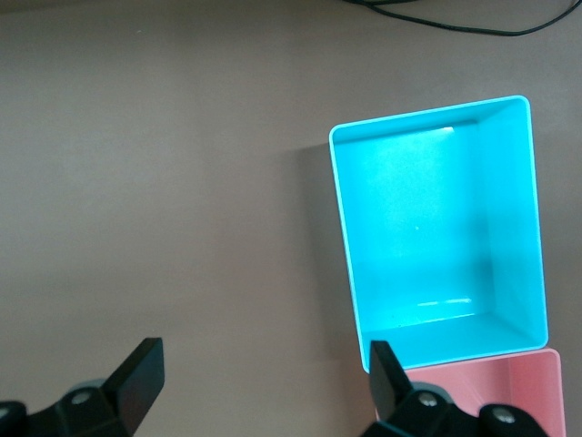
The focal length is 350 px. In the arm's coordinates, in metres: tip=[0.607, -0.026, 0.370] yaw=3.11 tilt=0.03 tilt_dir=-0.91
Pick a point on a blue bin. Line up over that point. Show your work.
Blue bin: at (435, 184)
Where the gripper would land: (289, 237)
Offset right in the picture ≈ 0.220 m
Offset up in the picture ≈ 0.078 m
Picture right, in the arm's axes = (cos(yaw), sin(yaw)) = (cos(3.11), sin(3.11)) = (-1.000, 0.032)
Picture up, in the arm's axes = (-sin(yaw), cos(yaw)) = (-0.032, -1.000)
Move = offset right × picture right + offset up × picture up = 0.220 × (-1.000, 0.032) + 0.078 × (-0.032, -1.000) = (-0.222, -0.071) m
New position = tip + move = (0.607, -0.026) + (-0.222, -0.071) = (0.385, -0.097) m
Length of the move = √((-0.222)² + (-0.071)²) = 0.233 m
Lined up before the move (within 0.02 m)? 0.233 ≥ 0.02, so no
